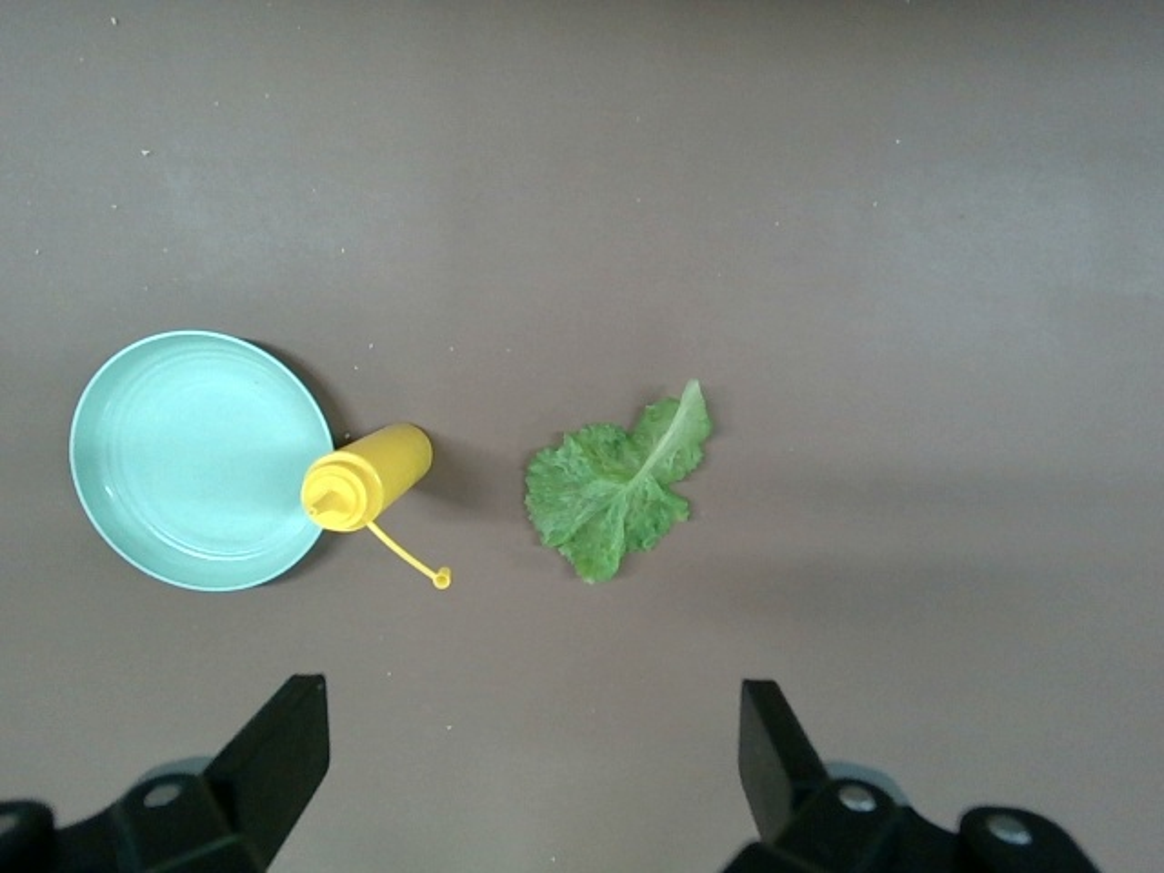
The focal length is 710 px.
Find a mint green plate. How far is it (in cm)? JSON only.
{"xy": [195, 437], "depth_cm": 53.8}
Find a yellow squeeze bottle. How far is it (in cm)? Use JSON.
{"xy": [353, 482], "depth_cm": 39.5}
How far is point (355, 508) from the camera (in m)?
0.395
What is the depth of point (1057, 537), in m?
0.553
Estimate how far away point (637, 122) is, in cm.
50.1
